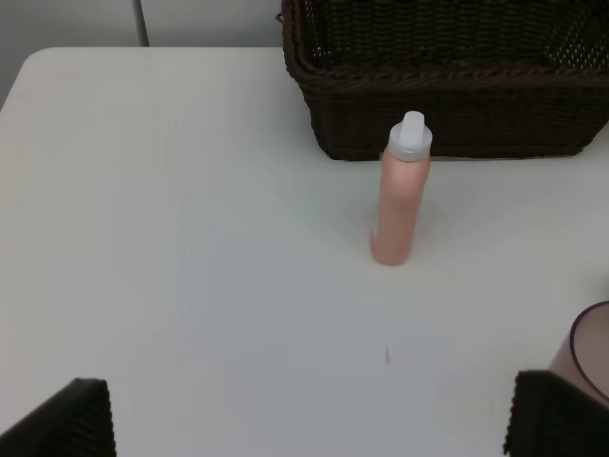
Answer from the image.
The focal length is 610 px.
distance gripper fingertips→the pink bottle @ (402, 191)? approx. 29.9 cm
